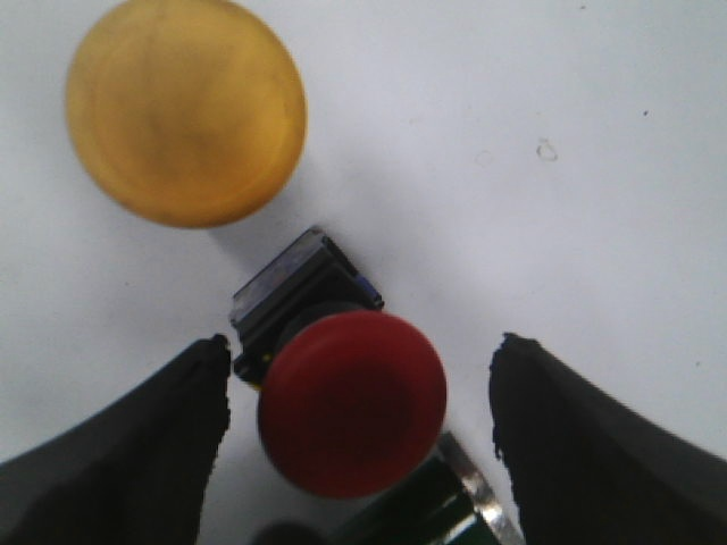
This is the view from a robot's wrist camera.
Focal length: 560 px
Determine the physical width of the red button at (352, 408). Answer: 3.7 cm.
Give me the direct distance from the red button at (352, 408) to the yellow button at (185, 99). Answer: 6.3 cm.
